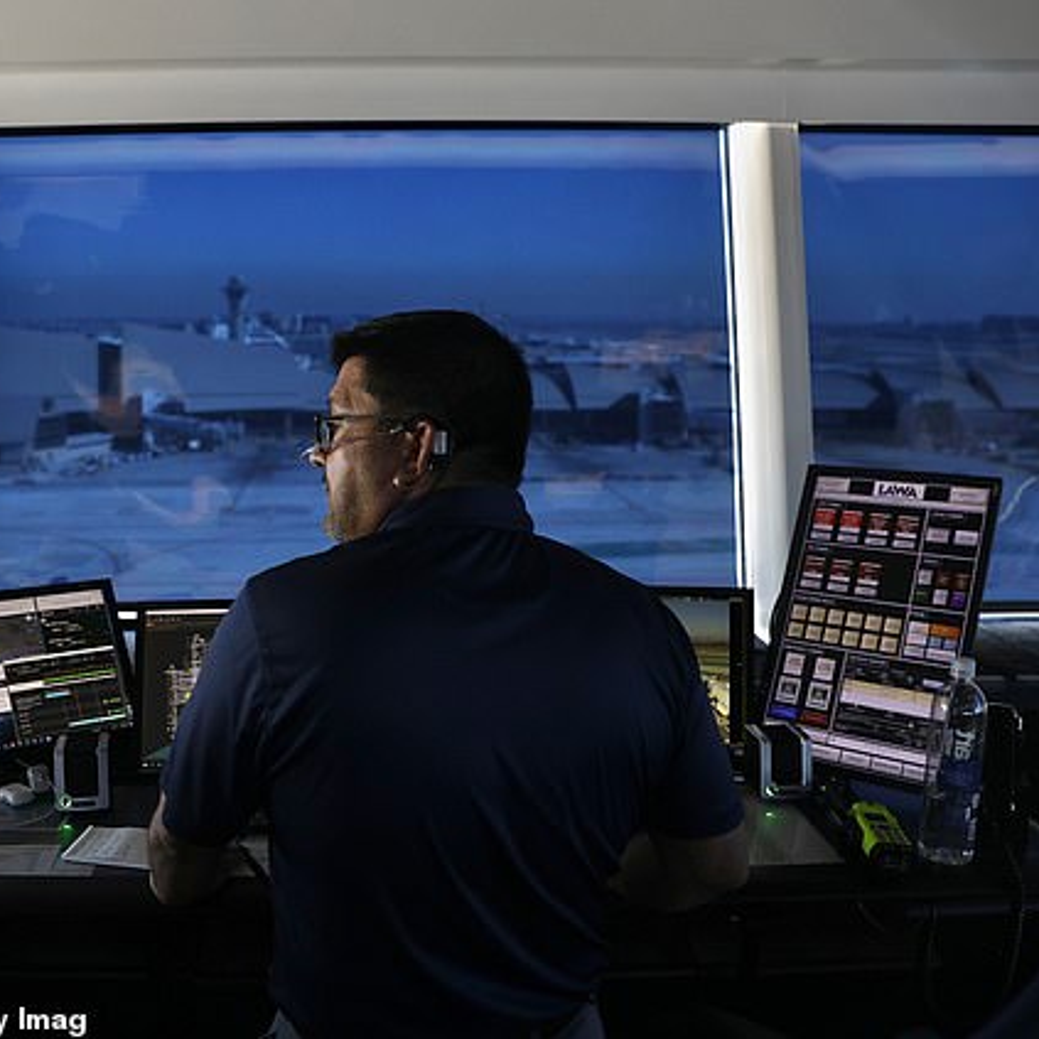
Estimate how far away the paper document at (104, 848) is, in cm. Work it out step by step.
Opposite edges: (61, 854), (148, 856)
Real size ~ 16.3 cm
Size in pixels = sqrt((148 - 61)**2 + (856 - 854)**2) = 87 px
Focal length ~ 1250 px
Depth = focal length * real size / size in pixels = 1250 * 16.3 / 87 = 234.2 cm
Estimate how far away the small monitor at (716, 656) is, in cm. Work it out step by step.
Opposite edges: (659, 586), (738, 753)
Real size ~ 39.0 cm
Size in pixels = sqrt((738 - 659)**2 + (753 - 586)**2) = 185 px
Depth = focal length * real size / size in pixels = 1250 * 39.0 / 185 = 263.5 cm
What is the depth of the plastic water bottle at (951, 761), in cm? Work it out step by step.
Opposite edges: (972, 659), (943, 865)
Real size ~ 39.7 cm
Size in pixels = sqrt((972 - 943)**2 + (865 - 659)**2) = 208 px
Depth = focal length * real size / size in pixels = 1250 * 39.7 / 208 = 238.6 cm
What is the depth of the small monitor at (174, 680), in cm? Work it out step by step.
Opposite edges: (216, 604), (147, 769)
Real size ~ 37.7 cm
Size in pixels = sqrt((216 - 147)**2 + (769 - 604)**2) = 179 px
Depth = focal length * real size / size in pixels = 1250 * 37.7 / 179 = 263.3 cm
